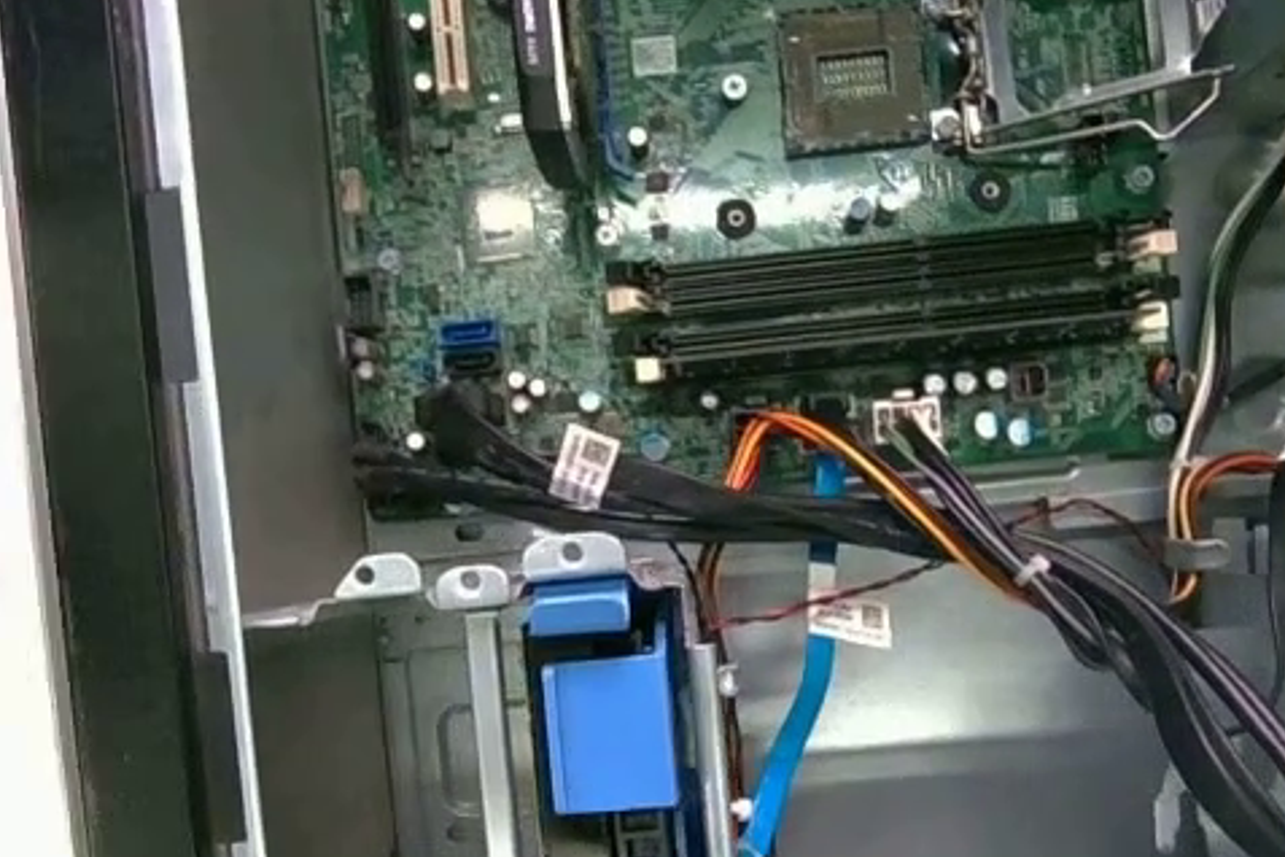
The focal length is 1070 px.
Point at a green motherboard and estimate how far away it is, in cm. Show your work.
Position in the image: (747, 216)
Endpoints: (338, 189), (1162, 189)
Size in the image = 1162 - 338 = 824 px
Real size: about 24.5 cm
Depth = focal length * real size / size in the image = 1070 * 24.5 / 824 = 31.8 cm
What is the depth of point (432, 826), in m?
0.341
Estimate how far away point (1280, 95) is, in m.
0.293
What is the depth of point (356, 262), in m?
0.324
